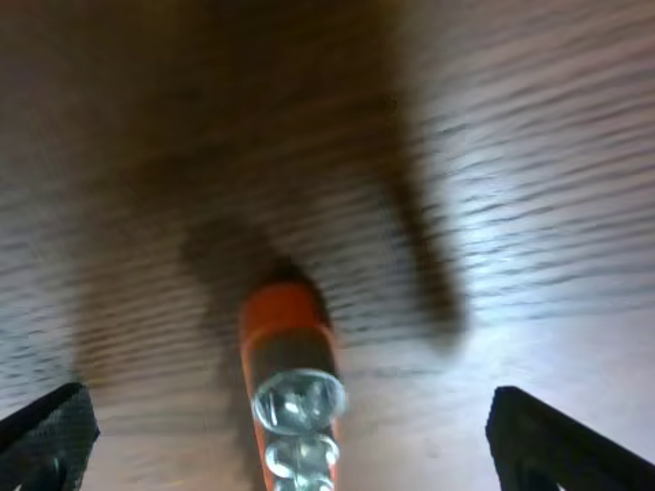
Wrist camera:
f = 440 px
How far off is point [168, 437] from whoever took this picture?
A: 5.9 centimetres B: 3.3 centimetres C: 10.4 centimetres D: 1.9 centimetres
C

Find the real distance, not the image one, between point [461, 430] and point [168, 437].
A: 7.6 centimetres B: 5.1 centimetres
A

Tell me the distance from the viewpoint to point [251, 336].
A: 4.3 centimetres B: 7.7 centimetres C: 2.4 centimetres D: 1.4 centimetres
B

Which is at less depth: point [239, 141] or point [461, 430]?
A: point [239, 141] B: point [461, 430]
A

Check whether the distance from the camera to point [194, 158] is below 10 centimetres.
A: No B: Yes
B

Depth reading at point [51, 94]?
A: 5.8 centimetres B: 29.4 centimetres C: 9.9 centimetres D: 17.1 centimetres
A

What distance separates point [283, 194] from the camera?
A: 4.1 centimetres B: 7.2 centimetres C: 22.9 centimetres D: 12.9 centimetres
B

How far apart, point to point, are point [283, 194] and point [239, 141] (cm)?
1.1 centimetres

